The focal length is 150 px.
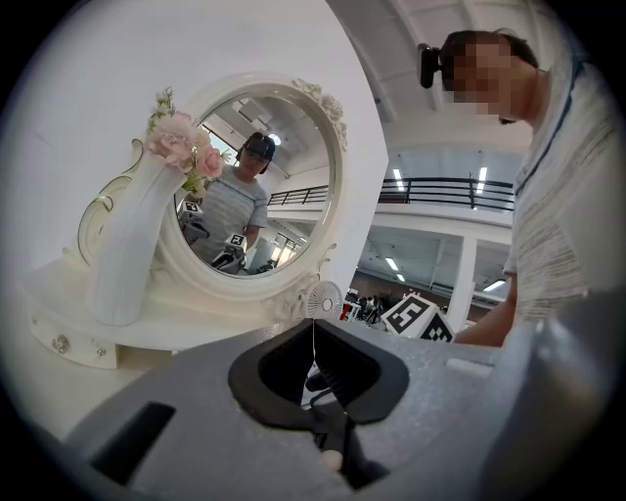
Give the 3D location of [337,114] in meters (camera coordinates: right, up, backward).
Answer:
(0.088, 0.466, -0.415)

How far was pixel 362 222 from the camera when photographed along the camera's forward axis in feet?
2.495

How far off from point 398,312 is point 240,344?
204 mm

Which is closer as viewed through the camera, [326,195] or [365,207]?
[326,195]

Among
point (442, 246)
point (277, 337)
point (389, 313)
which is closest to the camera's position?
point (277, 337)

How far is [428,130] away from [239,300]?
5.073 metres

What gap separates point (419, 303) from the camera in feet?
0.533

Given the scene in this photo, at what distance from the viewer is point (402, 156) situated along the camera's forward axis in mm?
3473

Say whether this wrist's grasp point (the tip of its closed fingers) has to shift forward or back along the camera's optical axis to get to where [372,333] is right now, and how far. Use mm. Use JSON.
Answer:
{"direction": "back", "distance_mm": 35}

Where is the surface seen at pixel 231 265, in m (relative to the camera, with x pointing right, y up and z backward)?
(-0.203, -0.047, -0.340)

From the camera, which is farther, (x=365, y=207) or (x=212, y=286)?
(x=365, y=207)

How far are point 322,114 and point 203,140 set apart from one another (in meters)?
0.420

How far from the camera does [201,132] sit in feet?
0.522

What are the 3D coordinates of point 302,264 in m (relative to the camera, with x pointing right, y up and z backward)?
(-0.032, -0.056, -0.466)

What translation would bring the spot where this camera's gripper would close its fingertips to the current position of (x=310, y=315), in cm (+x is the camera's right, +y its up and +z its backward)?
(-1.5, -14.1, -28.5)

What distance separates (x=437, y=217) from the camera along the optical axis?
6.774 feet

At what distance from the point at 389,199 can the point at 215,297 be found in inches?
140.62

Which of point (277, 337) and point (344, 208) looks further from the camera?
point (344, 208)

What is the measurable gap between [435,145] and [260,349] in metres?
4.690

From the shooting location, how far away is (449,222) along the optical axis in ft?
6.272

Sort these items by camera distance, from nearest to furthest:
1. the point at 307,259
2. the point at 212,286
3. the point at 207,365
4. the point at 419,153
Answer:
1. the point at 207,365
2. the point at 212,286
3. the point at 307,259
4. the point at 419,153

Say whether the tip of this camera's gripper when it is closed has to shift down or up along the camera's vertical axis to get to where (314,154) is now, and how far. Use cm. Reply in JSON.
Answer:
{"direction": "up", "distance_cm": 38.7}

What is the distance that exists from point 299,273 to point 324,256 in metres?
0.121

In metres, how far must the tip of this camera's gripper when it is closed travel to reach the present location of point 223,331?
0.279

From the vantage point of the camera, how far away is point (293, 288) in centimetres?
45.5

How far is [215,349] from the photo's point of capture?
0.053 meters

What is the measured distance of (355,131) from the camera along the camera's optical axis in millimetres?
543
